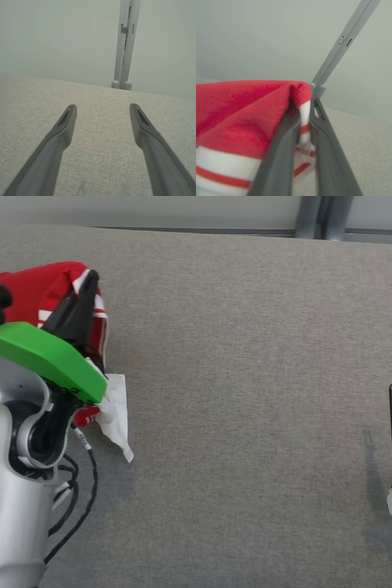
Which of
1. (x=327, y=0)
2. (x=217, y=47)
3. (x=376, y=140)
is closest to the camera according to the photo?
(x=376, y=140)

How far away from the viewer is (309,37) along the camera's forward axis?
601mm

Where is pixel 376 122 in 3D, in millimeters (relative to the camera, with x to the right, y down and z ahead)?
(276, 83, 522)

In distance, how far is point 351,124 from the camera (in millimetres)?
449

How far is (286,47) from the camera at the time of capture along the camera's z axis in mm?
623

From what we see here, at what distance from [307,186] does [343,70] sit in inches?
23.19

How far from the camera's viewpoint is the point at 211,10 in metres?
0.502

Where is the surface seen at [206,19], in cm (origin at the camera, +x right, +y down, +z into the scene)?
(-29.5, -26.5, 52.0)

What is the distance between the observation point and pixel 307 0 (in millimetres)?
509

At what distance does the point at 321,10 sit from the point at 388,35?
1.045 ft

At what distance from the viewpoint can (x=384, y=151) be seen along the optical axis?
0.411m

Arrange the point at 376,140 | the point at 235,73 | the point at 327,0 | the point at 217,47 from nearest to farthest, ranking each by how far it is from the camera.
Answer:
1. the point at 376,140
2. the point at 327,0
3. the point at 217,47
4. the point at 235,73

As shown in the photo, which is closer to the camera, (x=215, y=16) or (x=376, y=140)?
(x=376, y=140)

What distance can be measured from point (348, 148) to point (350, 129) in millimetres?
77

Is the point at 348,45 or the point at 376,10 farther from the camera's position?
the point at 348,45

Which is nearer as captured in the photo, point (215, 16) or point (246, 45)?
point (215, 16)

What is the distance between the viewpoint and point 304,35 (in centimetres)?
59.2

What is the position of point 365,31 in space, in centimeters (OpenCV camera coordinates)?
(29.1, -27.0, 61.2)

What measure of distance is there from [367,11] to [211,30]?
1.874 ft

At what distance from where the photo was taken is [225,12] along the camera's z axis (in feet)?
1.677

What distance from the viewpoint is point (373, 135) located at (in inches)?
17.69

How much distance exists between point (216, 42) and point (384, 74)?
782 millimetres

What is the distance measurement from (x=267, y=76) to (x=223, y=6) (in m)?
0.313
